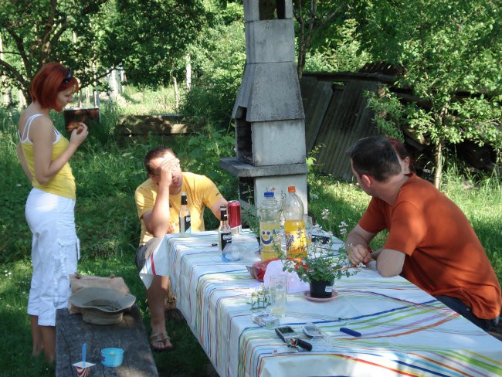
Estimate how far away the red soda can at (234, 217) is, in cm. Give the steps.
Endpoints: (233, 200), (235, 234)
Physical size ≈ 20.6 cm
Apparent size = √((235 − 233)² + (234 − 200)²) = 34 px
Focal length ≈ 650 px
Depth = focal length × physical size / apparent size = 650 × 20.6 / 34 = 393.8 cm
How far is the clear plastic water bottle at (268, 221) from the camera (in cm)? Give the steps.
Endpoints: (270, 191), (270, 260)
Physical size ≈ 36.0 cm
Apparent size = 260 − 191 = 69 px
Depth = focal length × physical size / apparent size = 650 × 36.0 / 69 = 339.1 cm
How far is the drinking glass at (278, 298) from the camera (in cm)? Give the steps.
Endpoints: (278, 274), (278, 317)
Physical size ≈ 17.3 cm
Apparent size = 317 − 274 = 43 px
Depth = focal length × physical size / apparent size = 650 × 17.3 / 43 = 261.5 cm
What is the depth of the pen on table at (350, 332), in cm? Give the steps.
Endpoints: (339, 328), (361, 336)
Physical size ≈ 8.2 cm
Apparent size = √((361 − 339)² + (336 − 328)²) = 23 px
Depth = focal length × physical size / apparent size = 650 × 8.2 / 23 = 231.7 cm
